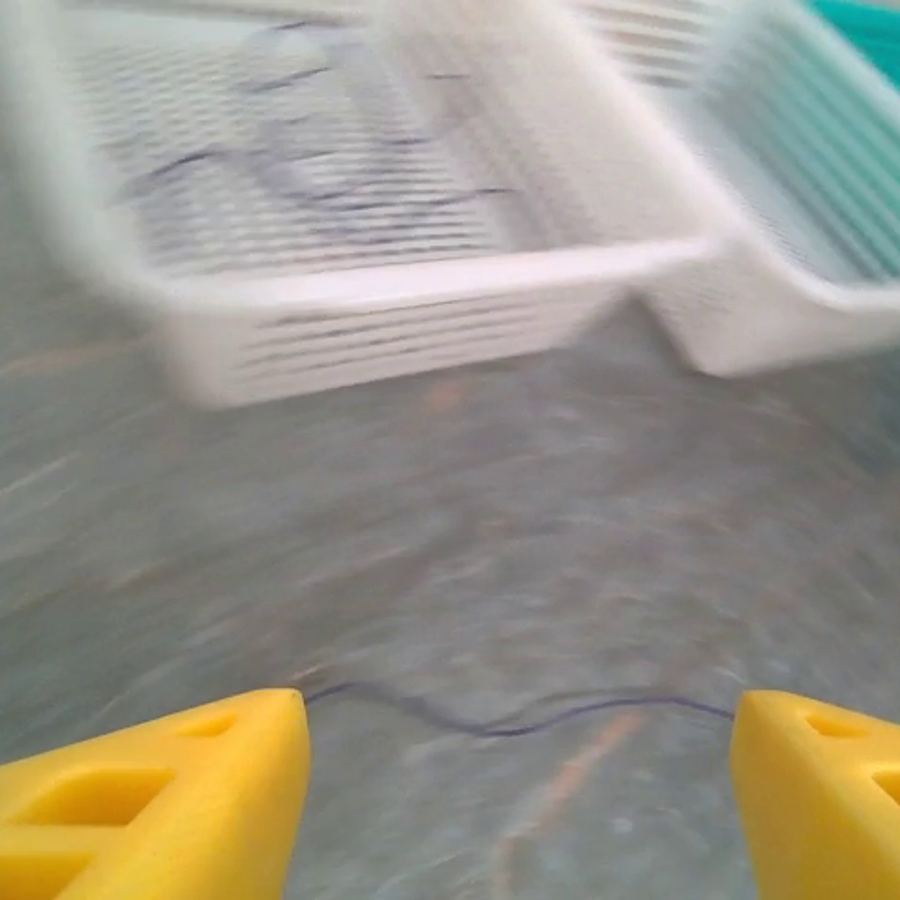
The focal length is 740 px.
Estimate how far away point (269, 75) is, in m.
0.44
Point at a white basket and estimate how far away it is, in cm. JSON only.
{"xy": [351, 192], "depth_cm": 40.4}
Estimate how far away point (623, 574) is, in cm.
33.1
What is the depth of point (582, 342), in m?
0.41
